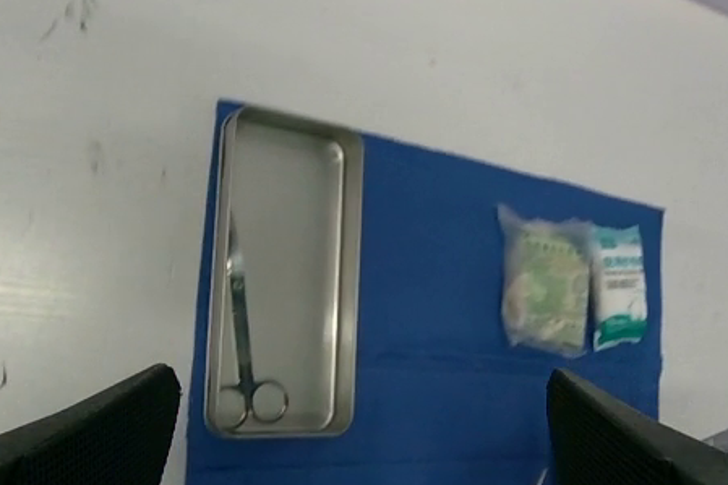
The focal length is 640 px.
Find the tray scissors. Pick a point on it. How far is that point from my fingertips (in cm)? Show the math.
Where the fingertips would meet: pixel (359, 381), depth ≈ 14.9 cm
Tray scissors: pixel (245, 386), depth ≈ 40.0 cm
Forward = object depth - fingertip depth = 40.0 - 14.9 = 25.1 cm
Right of the fingertips ≈ -8.2 cm
Down from the fingertips ≈ 3.3 cm
Straight-line distance = √(forward² + right² + down²) = √(25.1² + (-8.2)² + 3.3²) = 26.6 cm
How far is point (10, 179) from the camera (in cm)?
34.8
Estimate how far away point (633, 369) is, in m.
0.566
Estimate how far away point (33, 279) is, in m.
0.350
